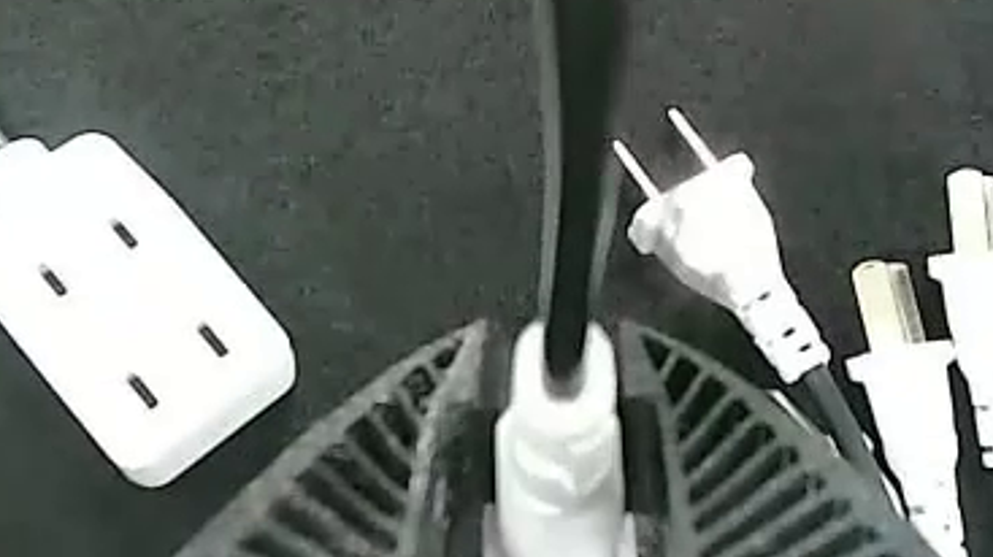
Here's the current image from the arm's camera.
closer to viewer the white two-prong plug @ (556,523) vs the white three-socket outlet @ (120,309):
white two-prong plug
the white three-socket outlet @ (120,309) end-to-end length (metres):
0.06
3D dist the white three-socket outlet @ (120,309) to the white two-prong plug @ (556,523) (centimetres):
10
